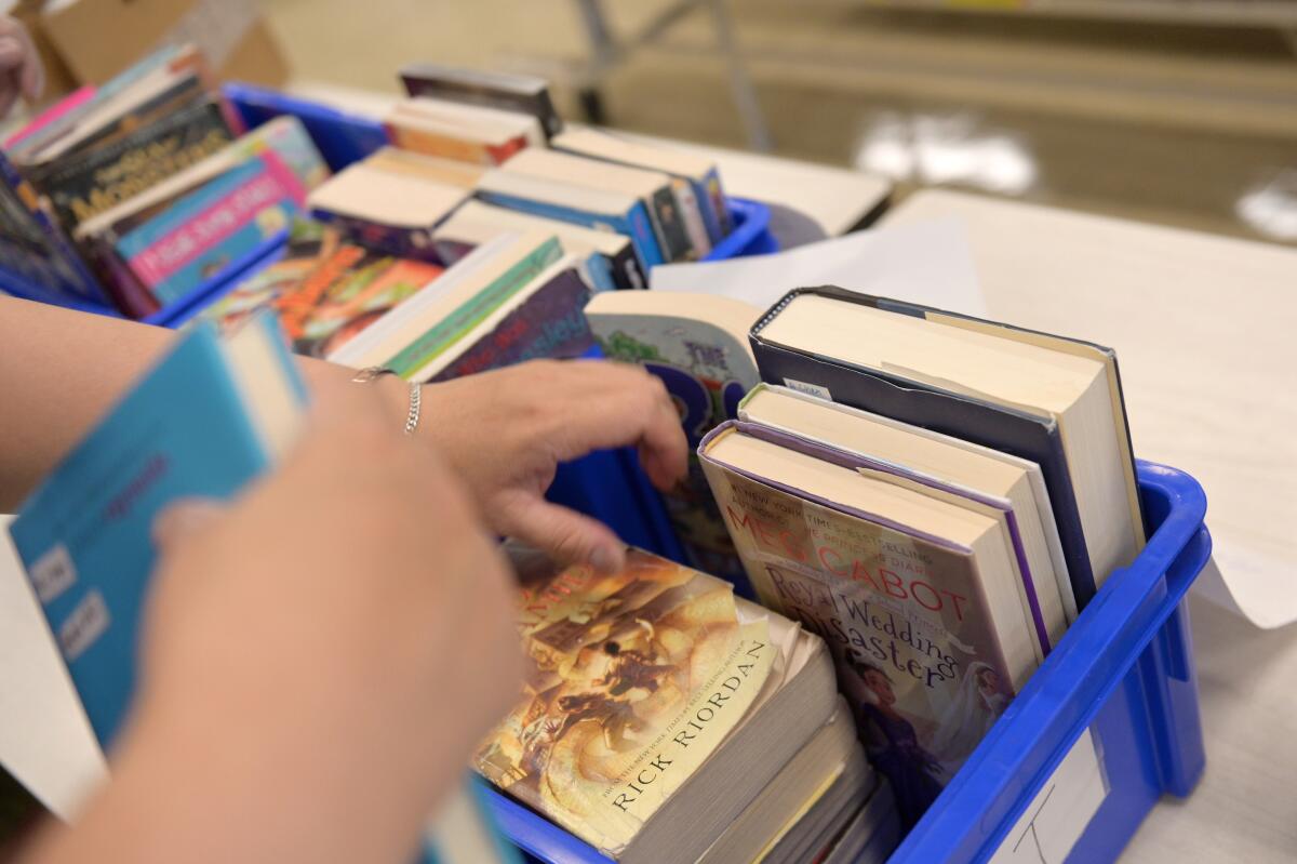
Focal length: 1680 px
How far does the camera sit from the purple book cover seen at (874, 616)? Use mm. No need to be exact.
Around 703 mm.

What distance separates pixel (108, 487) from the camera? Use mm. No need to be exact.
I'd estimate 525 mm.

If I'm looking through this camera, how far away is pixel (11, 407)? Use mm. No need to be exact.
About 772 mm from the camera.

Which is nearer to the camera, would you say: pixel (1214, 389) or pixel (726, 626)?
Pretty sure it's pixel (726, 626).

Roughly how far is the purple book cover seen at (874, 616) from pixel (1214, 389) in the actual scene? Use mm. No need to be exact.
About 313 mm, straight-line.

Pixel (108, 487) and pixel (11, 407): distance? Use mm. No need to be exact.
About 278 mm.

